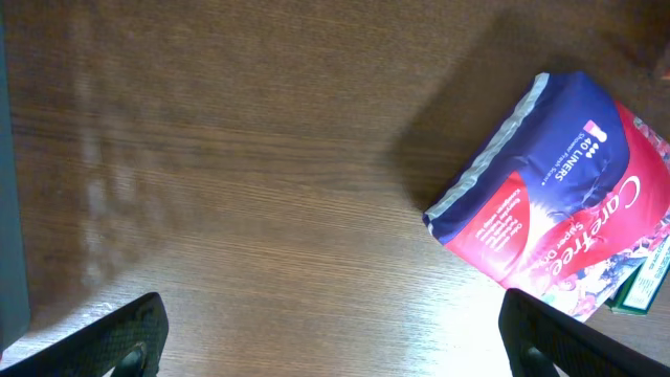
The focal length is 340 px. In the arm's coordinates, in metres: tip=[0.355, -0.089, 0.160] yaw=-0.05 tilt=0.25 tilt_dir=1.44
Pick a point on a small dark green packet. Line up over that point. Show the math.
Small dark green packet: pixel (631, 300)
Going straight down, the gripper lands at: (330, 188)
Gap right in the picture ≈ 0.218 m
Gap up in the picture ≈ -0.073 m
Picture right, in the arm's axes = (cos(yaw), sin(yaw)) = (cos(-0.05), sin(-0.05)) = (0.999, -0.050)
Picture up, in the arm's axes = (-sin(yaw), cos(yaw)) = (0.050, 0.999)
Move = gap right · picture right + gap up · picture up = 0.218 · (0.999, -0.050) + (-0.073) · (0.050, 0.999) = (0.214, -0.084) m
Target = tip + move = (0.355, -0.089) + (0.214, -0.084) = (0.569, -0.173) m
Length of the move = √(0.214² + (-0.084)²) = 0.230 m
Lined up before moving (within 0.02 m)? 0.230 ≥ 0.02, so no
